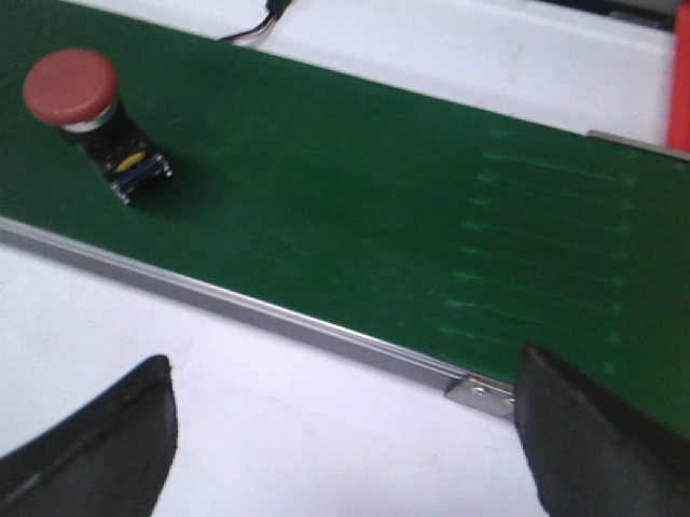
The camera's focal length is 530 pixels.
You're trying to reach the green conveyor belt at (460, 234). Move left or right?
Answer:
Right.
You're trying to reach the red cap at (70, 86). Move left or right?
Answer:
Left.
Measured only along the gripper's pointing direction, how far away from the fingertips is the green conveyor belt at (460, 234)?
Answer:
About 16.2 cm.
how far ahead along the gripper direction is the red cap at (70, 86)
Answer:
About 12.8 cm.
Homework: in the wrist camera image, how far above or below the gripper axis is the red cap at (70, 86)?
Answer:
Up by 5.6 cm.
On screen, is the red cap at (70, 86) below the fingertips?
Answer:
No.
